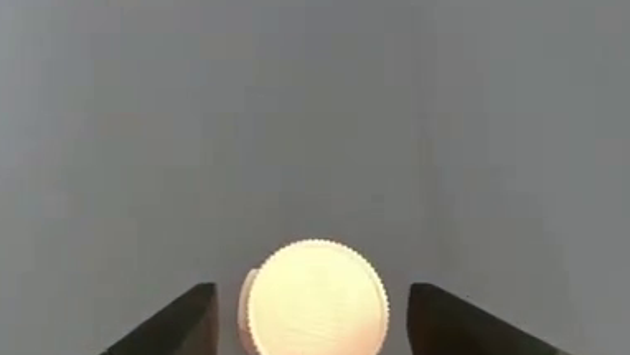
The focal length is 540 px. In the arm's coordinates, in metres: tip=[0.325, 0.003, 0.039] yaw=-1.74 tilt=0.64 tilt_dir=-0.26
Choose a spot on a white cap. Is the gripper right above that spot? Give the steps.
White cap: at (315, 316)
Going straight down, the gripper lands at: (327, 312)
Error right in the picture ≈ -0.006 m
Error up in the picture ≈ -0.002 m
Picture right, in the arm's axes = (cos(yaw), sin(yaw)) = (cos(-1.74), sin(-1.74)) = (-0.168, -0.986)
Picture up, in the arm's axes = (-sin(yaw), cos(yaw)) = (0.986, -0.168)
Move = error right * picture right + error up * picture up = -0.006 * (-0.168, -0.986) + (-0.002) * (0.986, -0.168) = (-0.001, 0.006) m
Target = tip + move = (0.325, 0.003) + (-0.001, 0.006) = (0.324, 0.009) m
Length of the move = sqrt((-0.001)^2 + 0.006^2) = 0.006 m
Lined up (within 0.02 m)? 0.006 < 0.02, so yes
